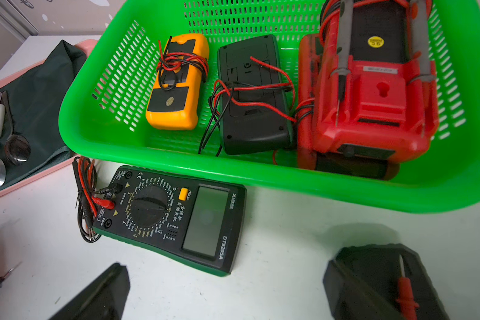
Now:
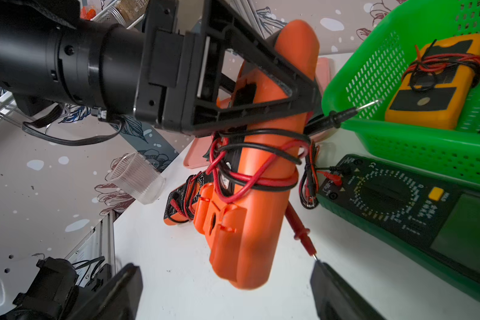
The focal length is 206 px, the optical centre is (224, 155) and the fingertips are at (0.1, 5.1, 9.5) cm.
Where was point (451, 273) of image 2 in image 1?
[196, 265]
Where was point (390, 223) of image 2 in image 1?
[154, 237]
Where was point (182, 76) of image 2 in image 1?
out of view
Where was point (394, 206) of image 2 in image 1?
[157, 217]
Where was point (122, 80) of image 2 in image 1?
out of view
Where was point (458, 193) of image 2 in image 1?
[197, 188]
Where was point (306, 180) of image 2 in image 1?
[84, 210]
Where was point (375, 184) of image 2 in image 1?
[142, 198]
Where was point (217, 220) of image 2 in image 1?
out of view
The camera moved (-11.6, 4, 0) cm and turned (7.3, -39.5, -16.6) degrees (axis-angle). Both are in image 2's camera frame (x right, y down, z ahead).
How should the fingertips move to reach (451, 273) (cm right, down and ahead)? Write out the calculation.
Same point in image 1: (196, 265)
Lens distortion: small
With the camera's turn undone = (196, 265) rotated by (-7.3, 39.5, 16.6) degrees = (308, 324)
Shift in x = 308 − 451 = -143 px
Pixels from centre = 308 − 224 = 84 px
Depth = (focal length × move right − pixels from centre × move ahead) ÷ shift = (206 × (-11.6) − 84 × 0) ÷ (-143) = (-2389.6 − 0) ÷ (-143) = -2389.6 ÷ (-143) = 16.7 cm
Right of the camera ≈ 18.5 cm
Down from the camera ≈ 9.0 cm
Offset = (right, down, depth) − fingertips = (18.5, 9.0, 16.7) − (0.1, 5.1, 9.5) = (18.4, 3.9, 7.2) cm
Between the fingers? no
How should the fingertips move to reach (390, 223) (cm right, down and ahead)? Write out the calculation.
Same point in image 1: (154, 237)
Lens distortion: small
With the camera's turn undone = (154, 237) rotated by (-7.3, 39.5, 16.6) degrees = (274, 264)
Shift in x = 274 − 390 = -116 px
Pixels from centre = 274 − 224 = 50 px
Depth = (focal length × move right − pixels from centre × move ahead) ÷ shift = (206 × (-11.6) − 50 × 0) ÷ (-116) = (-2389.6 − 0) ÷ (-116) = -2389.6 ÷ (-116) = 20.6 cm
Right of the camera ≈ 16.7 cm
Down from the camera ≈ 6.3 cm
Offset = (right, down, depth) − fingertips = (16.7, 6.3, 20.6) − (0.1, 5.1, 9.5) = (16.6, 1.2, 11.1) cm
Between the fingers? no
